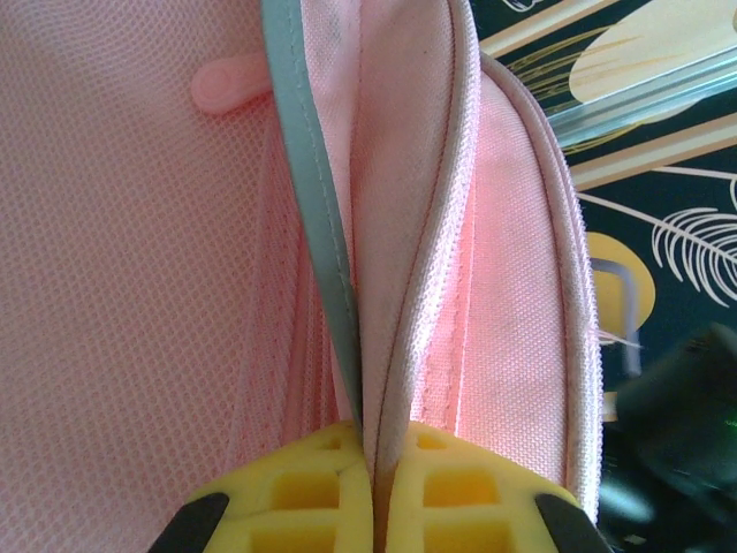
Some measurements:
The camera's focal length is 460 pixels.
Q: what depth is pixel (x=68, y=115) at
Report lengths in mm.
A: 156 millimeters.
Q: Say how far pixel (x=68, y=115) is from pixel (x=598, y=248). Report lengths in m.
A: 0.713 meters.
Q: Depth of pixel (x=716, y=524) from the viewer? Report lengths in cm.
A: 20.2 centimeters.
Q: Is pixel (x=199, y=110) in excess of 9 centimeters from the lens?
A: Yes.
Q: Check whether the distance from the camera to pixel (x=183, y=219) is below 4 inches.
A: No.
